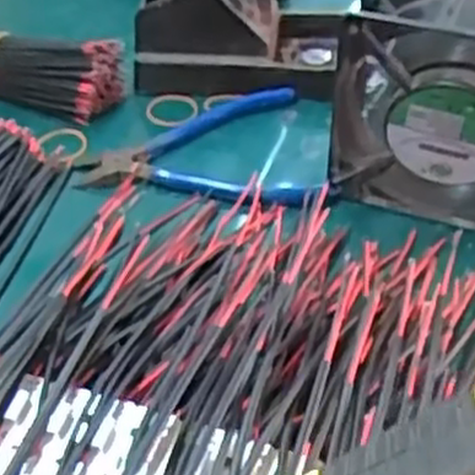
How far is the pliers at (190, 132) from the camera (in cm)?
53.2
